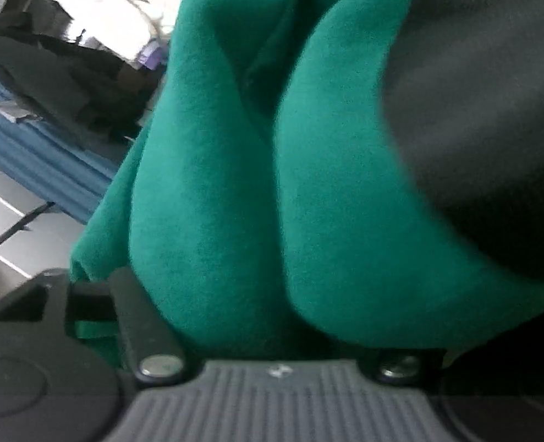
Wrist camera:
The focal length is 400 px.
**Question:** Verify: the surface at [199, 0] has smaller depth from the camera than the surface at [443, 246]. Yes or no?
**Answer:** No

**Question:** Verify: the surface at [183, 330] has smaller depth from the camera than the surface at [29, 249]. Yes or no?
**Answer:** Yes

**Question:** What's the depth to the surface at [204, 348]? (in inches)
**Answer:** 3.0 in

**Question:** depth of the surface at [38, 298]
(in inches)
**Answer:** 3.3 in

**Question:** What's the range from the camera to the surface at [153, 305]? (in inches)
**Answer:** 3.2 in

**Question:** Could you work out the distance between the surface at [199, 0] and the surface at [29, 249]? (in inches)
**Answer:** 87.1 in

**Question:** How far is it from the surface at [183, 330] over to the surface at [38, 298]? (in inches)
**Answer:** 1.5 in

